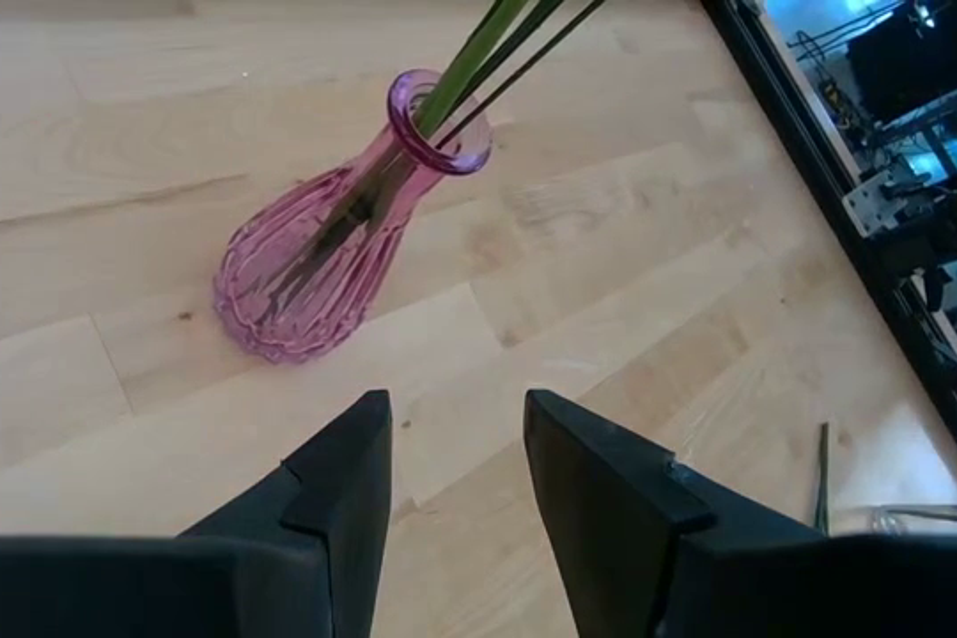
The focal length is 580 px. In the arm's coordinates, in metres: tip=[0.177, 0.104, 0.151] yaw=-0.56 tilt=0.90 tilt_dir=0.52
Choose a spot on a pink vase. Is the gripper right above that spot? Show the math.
Pink vase: at (332, 250)
Where the gripper would land: (226, 506)
Error right in the image ≈ 0.008 m
Error up in the image ≈ 0.084 m
Image right, in the arm's axes = (cos(yaw), sin(yaw)) = (cos(-0.56), sin(-0.56)) = (0.847, -0.531)
Image up, in the arm's axes = (-sin(yaw), cos(yaw)) = (0.531, 0.847)
Move = error right × image right + error up × image up = 0.008 × (0.847, -0.531) + 0.084 × (0.531, 0.847) = (0.051, 0.067) m
New position = tip + move = (0.177, 0.104) + (0.051, 0.067) = (0.228, 0.171) m
Distance to move = √(0.051² + 0.067²) = 0.084 m
Lined up (within 0.02 m)? 0.084 ≥ 0.02, so no
